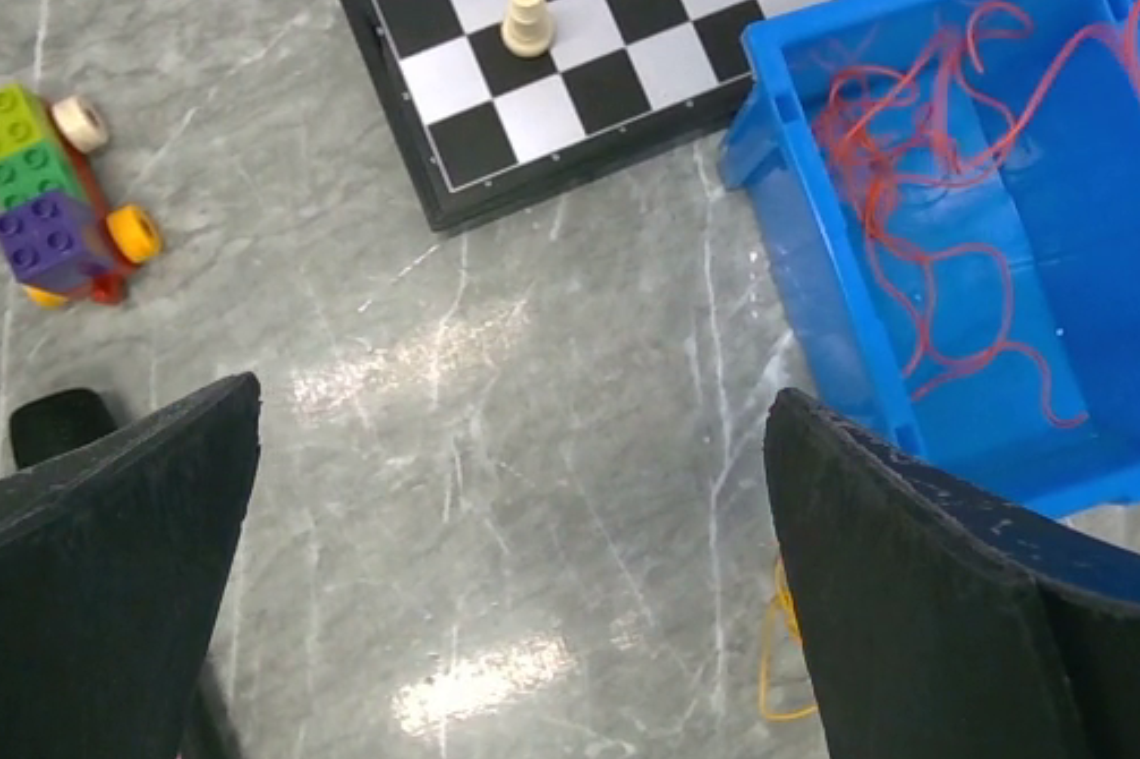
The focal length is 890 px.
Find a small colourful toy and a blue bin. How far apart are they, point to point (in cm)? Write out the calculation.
Small colourful toy: pixel (73, 248), depth ≈ 38.3 cm
Blue bin: pixel (1125, 236), depth ≈ 38.0 cm
Difference across the image ≈ 45.6 cm
Depth difference = 38.3 - 38.0 = 0.3 cm
Total distance = √(difference across the image² + depth difference²) = √(45.6² + 0.3²) = 45.6 cm
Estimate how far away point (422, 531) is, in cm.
43.5
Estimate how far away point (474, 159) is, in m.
0.434
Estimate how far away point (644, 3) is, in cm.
44.2
